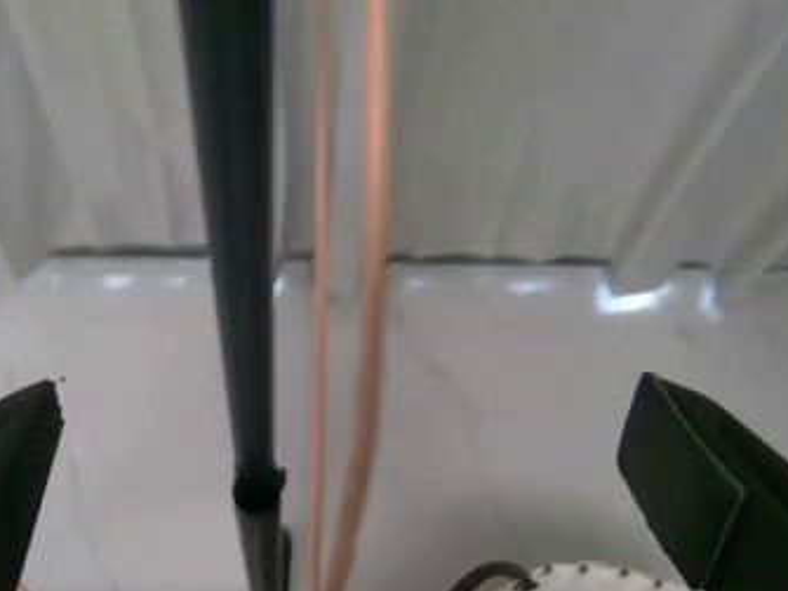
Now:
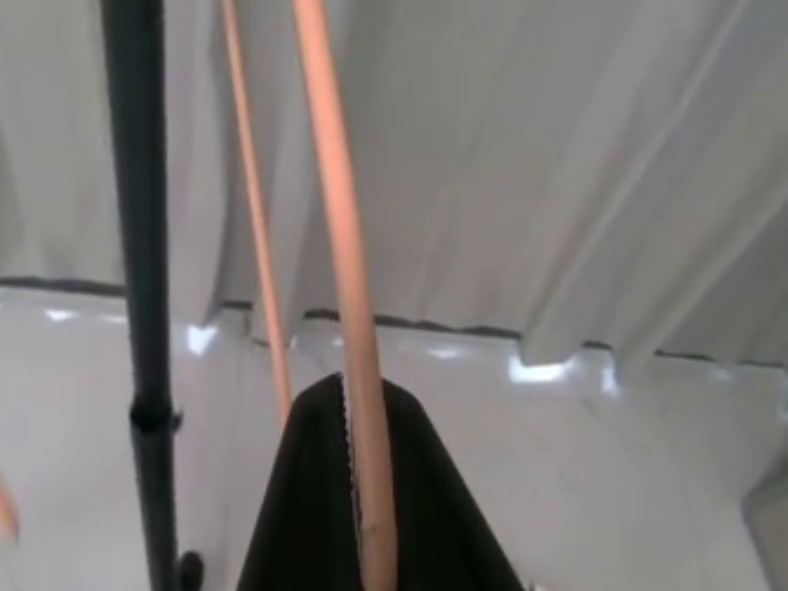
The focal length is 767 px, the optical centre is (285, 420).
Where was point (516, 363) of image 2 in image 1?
[604, 293]
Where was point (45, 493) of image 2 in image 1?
[125, 474]
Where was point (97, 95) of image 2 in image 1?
[138, 51]
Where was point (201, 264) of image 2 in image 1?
hidden
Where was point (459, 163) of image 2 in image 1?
[542, 87]
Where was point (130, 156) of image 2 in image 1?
[239, 283]
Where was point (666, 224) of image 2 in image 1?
[781, 133]
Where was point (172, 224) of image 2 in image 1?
hidden
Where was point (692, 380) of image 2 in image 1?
out of view
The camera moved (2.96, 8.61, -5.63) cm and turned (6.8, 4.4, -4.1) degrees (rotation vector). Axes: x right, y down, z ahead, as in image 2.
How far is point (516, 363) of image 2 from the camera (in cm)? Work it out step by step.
Same point in image 1: (604, 293)
Lens distortion: small
With the camera's turn undone = (604, 293) rotated by (-6.8, -4.4, 4.1) degrees = (539, 407)
Disparity in y = 407 - 363 = 44 px
Pixels from centre = 407 - 420 = -13 px
Depth = (focal length · move down - pixels from centre · move ahead) / disparity = (767 · 8.61 - (-13) · (-5.63)) / 44 = (6603.87 - 73.19) / 44 = 6530.68 / 44 = 148.4 cm
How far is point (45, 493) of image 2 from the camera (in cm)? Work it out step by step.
Same point in image 1: (125, 474)
Lens distortion: small
With the camera's turn undone = (125, 474) rotated by (-6.8, -4.4, 4.1) degrees = (53, 554)
Disparity in y = 554 - 493 = 61 px
Pixels from centre = 554 - 420 = 134 px
Depth = (focal length · move down - pixels from centre · move ahead) / disparity = (767 · 8.61 - 134 · (-5.63)) / 61 = (6603.87 - (-754.42)) / 61 = 7358.29 / 61 = 120.6 cm
